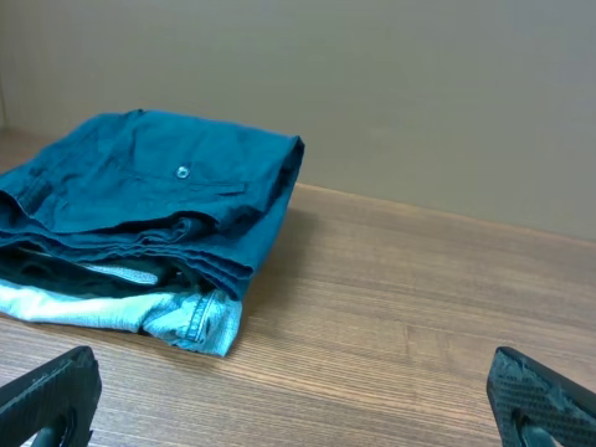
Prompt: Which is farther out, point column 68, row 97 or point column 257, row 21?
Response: point column 68, row 97

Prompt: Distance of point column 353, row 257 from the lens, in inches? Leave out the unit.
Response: 18.2

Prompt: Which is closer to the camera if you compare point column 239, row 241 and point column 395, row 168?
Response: point column 239, row 241

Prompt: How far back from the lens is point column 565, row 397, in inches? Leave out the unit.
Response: 2.7

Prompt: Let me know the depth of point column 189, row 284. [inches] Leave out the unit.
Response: 12.2

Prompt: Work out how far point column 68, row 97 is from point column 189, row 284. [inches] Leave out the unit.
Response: 18.7

